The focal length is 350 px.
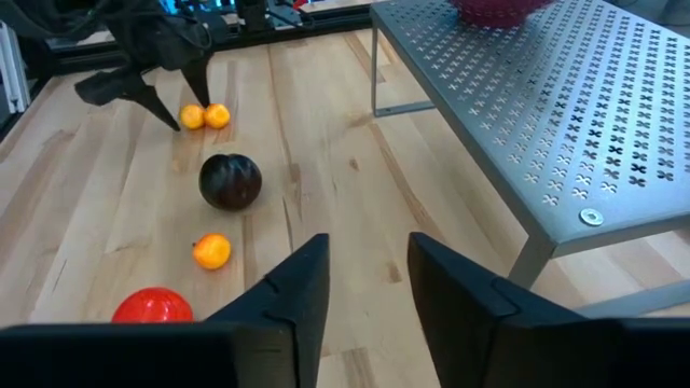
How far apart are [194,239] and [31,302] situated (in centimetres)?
14.2

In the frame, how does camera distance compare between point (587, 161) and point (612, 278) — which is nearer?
point (587, 161)

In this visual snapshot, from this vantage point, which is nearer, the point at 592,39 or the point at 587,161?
the point at 587,161

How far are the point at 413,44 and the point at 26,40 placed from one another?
648mm

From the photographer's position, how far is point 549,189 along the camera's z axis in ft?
0.577

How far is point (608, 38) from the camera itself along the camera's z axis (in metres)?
0.289

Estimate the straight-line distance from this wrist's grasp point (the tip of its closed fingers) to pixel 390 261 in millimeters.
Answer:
209

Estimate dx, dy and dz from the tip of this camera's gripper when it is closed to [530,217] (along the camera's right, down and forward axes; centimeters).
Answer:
(8.0, -0.7, 5.8)

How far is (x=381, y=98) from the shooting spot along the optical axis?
499mm

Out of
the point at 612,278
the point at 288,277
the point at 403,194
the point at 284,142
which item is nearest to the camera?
the point at 288,277

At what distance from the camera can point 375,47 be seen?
1.308 feet

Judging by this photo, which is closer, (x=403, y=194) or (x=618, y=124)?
(x=618, y=124)

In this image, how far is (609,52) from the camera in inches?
10.76

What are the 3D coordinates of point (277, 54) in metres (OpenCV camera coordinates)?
(-0.115, -0.249, 0.623)

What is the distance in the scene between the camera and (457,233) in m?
0.329

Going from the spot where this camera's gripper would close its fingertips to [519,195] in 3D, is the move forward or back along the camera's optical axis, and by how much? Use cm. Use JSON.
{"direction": "forward", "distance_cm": 6.6}

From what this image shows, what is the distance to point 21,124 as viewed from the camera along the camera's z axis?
1.666 feet

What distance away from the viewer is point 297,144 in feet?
1.431

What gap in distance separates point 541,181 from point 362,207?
0.645 feet

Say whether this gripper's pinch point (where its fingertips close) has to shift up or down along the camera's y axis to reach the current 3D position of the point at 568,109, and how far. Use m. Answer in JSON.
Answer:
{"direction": "up", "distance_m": 0.073}

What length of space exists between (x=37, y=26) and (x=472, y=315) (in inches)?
16.02

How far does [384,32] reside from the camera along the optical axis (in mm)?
339

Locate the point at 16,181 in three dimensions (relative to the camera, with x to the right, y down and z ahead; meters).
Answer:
(-0.392, -0.014, 0.416)

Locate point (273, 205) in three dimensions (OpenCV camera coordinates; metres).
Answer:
(-0.072, 0.012, 0.367)

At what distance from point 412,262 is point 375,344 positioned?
7.35 inches

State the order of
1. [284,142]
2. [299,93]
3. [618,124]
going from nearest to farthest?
1. [618,124]
2. [284,142]
3. [299,93]

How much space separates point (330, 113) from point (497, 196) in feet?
0.795
